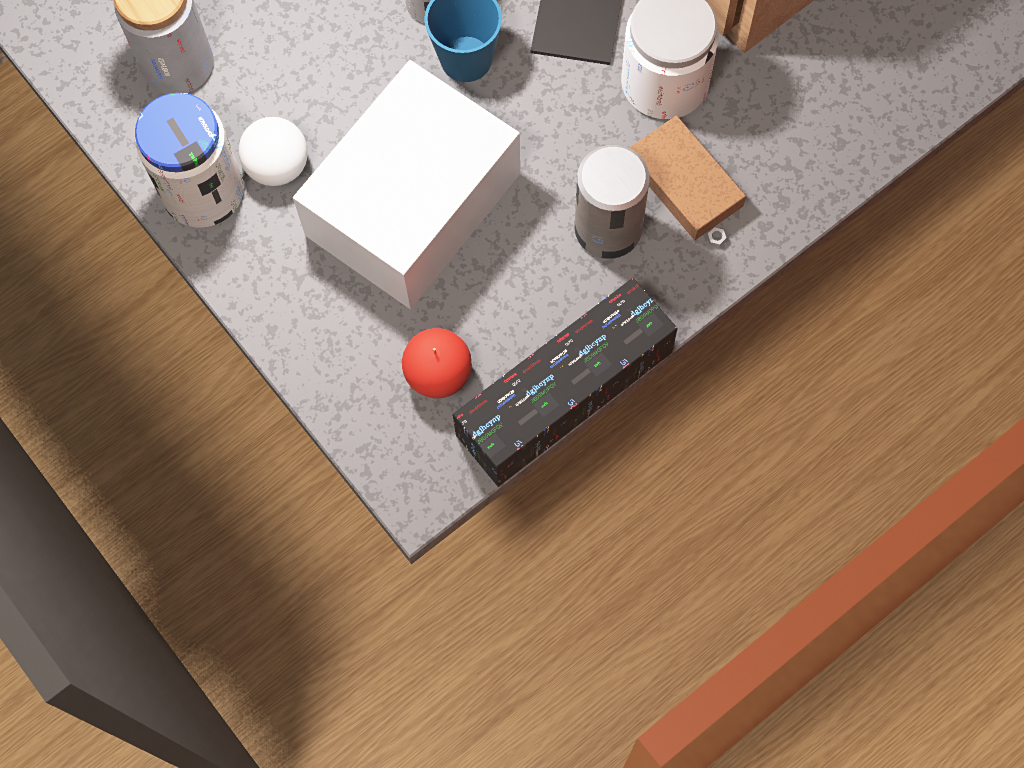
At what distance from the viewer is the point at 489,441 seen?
1.521 meters

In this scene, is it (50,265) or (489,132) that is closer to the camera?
(489,132)

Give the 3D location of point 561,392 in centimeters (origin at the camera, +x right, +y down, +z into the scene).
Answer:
(4.5, 0.8, 153.5)

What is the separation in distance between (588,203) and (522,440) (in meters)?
0.224

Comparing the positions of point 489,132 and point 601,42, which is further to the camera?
point 601,42

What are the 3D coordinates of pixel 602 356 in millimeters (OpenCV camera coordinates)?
(82, -25, 1545)

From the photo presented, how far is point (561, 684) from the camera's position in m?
2.173

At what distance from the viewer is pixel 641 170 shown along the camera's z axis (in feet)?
5.073

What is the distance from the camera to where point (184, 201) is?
1603 mm

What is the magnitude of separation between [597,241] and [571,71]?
0.686 feet

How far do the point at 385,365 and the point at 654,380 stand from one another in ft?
2.454

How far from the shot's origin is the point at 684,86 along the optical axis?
1630 mm

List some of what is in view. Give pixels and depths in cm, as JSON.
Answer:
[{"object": "jar", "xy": [189, 159], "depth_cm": 153.9}]

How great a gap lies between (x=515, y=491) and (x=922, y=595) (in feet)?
1.791

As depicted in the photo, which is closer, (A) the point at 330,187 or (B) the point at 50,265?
(A) the point at 330,187

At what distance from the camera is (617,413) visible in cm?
228.5

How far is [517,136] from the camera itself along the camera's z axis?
1596mm

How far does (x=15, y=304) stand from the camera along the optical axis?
2.346 m
